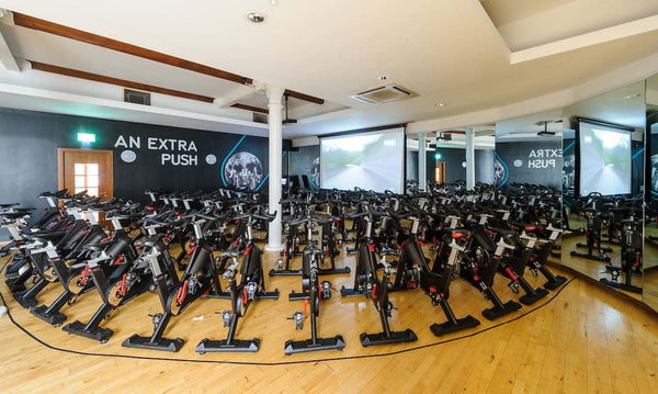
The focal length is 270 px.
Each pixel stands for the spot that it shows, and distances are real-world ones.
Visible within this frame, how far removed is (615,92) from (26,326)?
22.0 ft

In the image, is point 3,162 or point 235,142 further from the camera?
point 235,142

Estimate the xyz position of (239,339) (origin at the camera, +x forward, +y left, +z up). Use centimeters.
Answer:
(219, 73, -117)

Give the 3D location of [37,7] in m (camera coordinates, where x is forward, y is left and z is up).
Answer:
(2.01, 2.20, 1.43)

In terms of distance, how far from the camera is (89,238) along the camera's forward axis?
3297 mm

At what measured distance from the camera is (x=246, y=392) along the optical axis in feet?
5.57

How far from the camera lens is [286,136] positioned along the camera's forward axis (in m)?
9.54

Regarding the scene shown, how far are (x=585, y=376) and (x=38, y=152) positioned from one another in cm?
894

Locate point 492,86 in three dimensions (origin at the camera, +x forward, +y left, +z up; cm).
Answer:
(385, -236, 160)

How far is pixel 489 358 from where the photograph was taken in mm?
2023

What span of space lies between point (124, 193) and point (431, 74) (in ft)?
24.1

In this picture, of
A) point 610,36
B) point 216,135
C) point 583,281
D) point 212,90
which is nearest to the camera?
point 610,36

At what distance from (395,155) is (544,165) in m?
3.17

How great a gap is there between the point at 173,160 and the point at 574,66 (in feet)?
27.3

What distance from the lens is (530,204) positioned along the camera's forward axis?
15.2ft

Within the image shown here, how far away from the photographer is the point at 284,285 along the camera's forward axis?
10.9 feet

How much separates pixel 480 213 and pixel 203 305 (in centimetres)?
378

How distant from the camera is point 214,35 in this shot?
8.21 ft

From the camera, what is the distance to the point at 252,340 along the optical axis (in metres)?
2.14

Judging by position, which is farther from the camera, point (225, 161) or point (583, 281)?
point (225, 161)

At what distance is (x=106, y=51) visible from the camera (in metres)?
3.79

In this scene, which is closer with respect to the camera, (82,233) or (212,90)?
(82,233)

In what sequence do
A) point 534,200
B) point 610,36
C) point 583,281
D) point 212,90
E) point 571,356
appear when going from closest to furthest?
point 571,356
point 610,36
point 583,281
point 534,200
point 212,90
